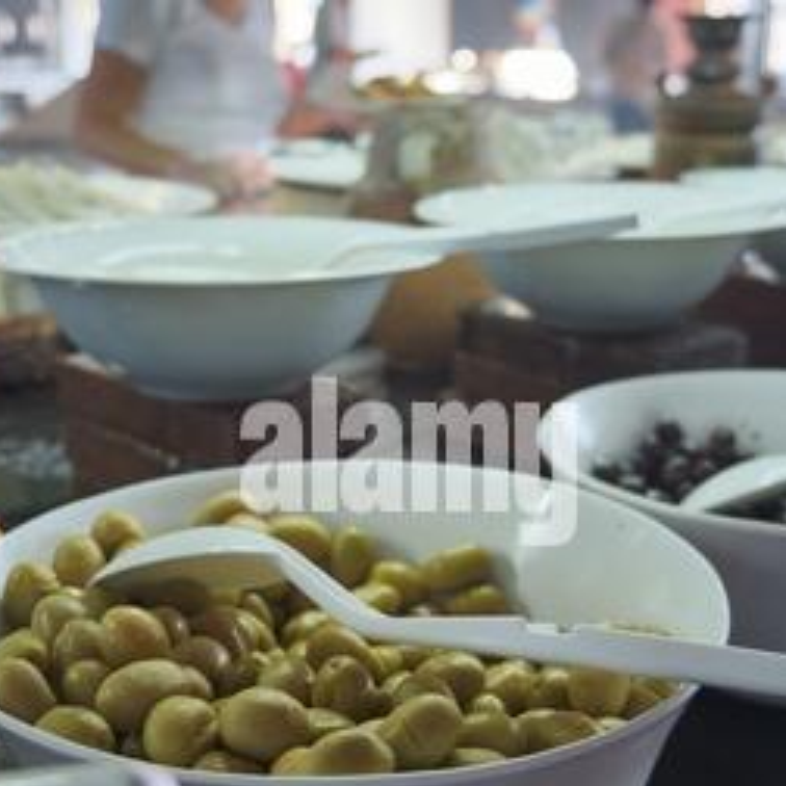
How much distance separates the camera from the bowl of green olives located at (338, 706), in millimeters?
I'd estimate 587 mm.
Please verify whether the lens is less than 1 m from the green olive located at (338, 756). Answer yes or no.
Yes
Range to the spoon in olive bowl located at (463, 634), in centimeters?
It's about 58.1 cm away.
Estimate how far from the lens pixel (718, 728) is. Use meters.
Close to 0.691 m.
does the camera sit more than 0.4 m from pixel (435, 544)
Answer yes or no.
Yes
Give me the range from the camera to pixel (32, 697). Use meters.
Its depth is about 0.575 m.
